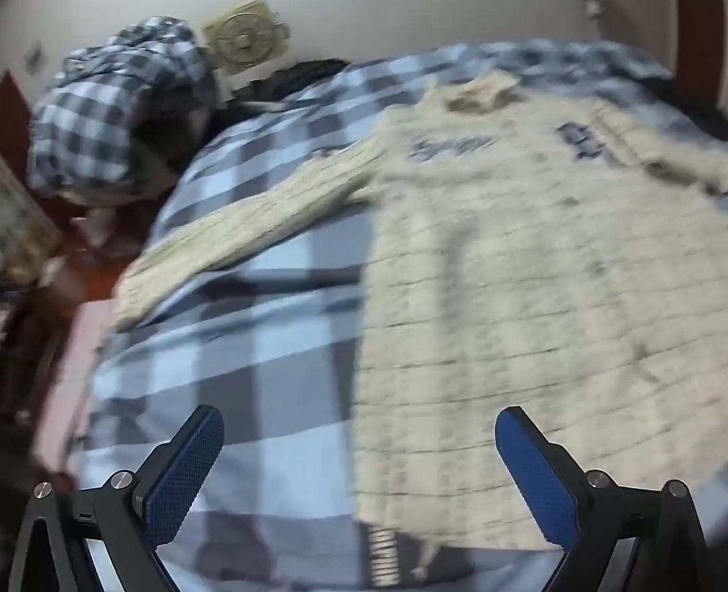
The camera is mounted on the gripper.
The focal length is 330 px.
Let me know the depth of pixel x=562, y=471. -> 6.5 centimetres.
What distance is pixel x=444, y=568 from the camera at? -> 17.6 centimetres.
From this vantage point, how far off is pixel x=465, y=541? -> 18.5 centimetres.
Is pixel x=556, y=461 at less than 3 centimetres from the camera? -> No.
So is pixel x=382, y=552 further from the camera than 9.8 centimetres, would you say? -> Yes.
